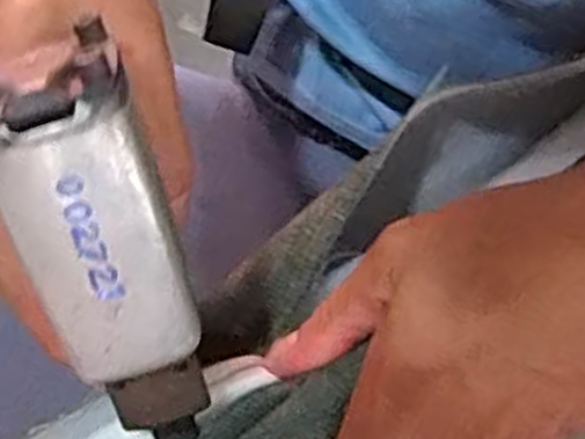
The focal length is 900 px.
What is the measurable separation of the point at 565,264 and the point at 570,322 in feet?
0.063

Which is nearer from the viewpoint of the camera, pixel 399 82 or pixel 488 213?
pixel 488 213

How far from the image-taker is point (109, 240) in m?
0.230

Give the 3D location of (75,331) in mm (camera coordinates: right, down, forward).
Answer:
(-60, 31, 242)

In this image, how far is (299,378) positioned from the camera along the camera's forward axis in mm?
300

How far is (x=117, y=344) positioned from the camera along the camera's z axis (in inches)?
9.69

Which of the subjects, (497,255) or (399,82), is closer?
(497,255)

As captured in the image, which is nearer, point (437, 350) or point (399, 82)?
point (437, 350)

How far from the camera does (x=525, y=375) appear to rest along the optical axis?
27.3cm

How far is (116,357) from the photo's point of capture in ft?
0.815

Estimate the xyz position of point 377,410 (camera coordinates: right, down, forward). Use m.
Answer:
(0.026, 0.058, 0.275)

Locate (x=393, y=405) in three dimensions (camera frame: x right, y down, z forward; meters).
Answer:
(0.030, 0.056, 0.272)

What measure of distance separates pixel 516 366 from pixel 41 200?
14.5 centimetres

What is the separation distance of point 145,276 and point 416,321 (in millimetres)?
85

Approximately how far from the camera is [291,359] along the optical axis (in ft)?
1.002

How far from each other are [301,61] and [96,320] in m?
0.256

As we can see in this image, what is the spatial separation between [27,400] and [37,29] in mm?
257

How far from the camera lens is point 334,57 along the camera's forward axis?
458 millimetres

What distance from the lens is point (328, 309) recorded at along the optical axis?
30.2 centimetres

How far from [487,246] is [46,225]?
128mm

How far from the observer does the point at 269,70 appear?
0.480 meters
